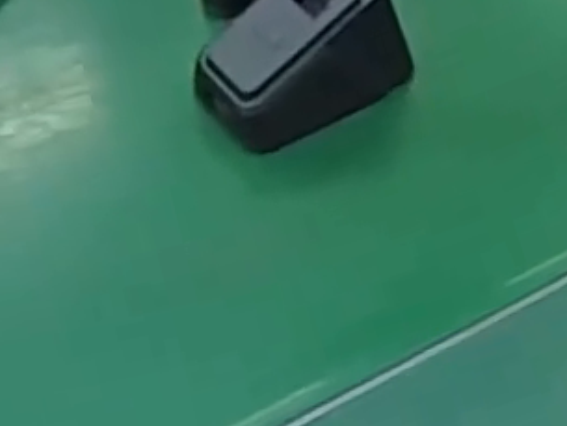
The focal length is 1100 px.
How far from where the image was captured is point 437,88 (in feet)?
4.341

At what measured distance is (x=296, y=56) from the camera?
34.5 centimetres

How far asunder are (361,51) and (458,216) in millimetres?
812

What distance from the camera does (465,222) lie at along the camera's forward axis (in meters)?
1.140

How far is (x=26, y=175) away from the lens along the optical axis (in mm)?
359

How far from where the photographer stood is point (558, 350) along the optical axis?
34.6 cm

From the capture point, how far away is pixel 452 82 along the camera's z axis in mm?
1318

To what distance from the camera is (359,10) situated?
0.347m

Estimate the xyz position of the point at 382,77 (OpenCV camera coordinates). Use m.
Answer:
(0.033, -0.045, 0.366)

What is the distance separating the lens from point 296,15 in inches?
13.85

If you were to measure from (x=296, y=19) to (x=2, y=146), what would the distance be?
0.102 meters

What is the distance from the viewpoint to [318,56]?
344 millimetres

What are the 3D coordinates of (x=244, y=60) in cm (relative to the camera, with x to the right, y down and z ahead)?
(-1.2, -4.8, 35.0)

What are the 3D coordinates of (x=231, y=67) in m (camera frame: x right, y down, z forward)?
(-0.016, -0.046, 0.351)
